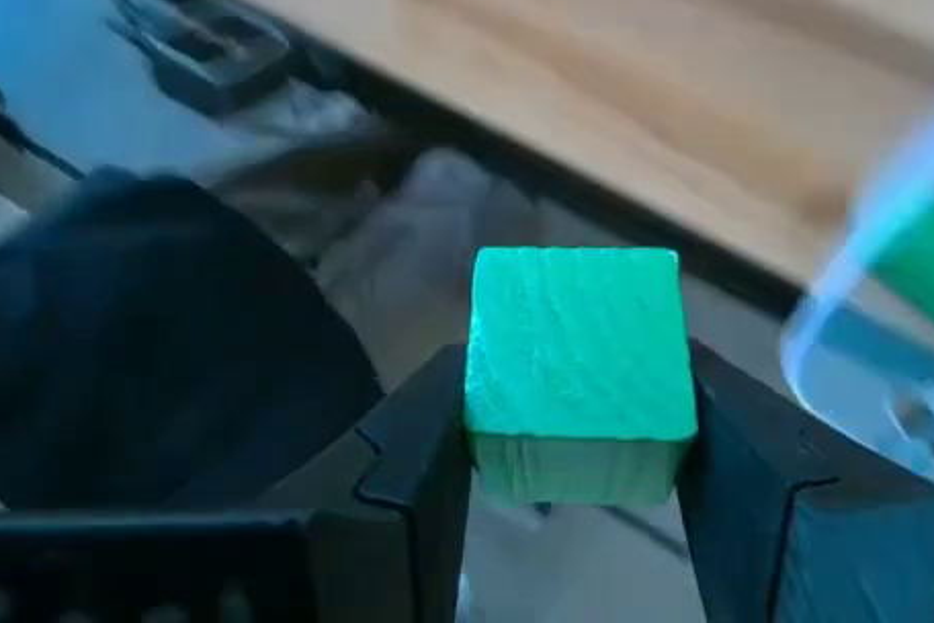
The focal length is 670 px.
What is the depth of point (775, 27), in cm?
20.8
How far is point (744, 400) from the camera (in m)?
0.082
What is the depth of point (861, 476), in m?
0.064
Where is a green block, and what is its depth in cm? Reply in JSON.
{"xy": [582, 427], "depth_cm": 8.3}
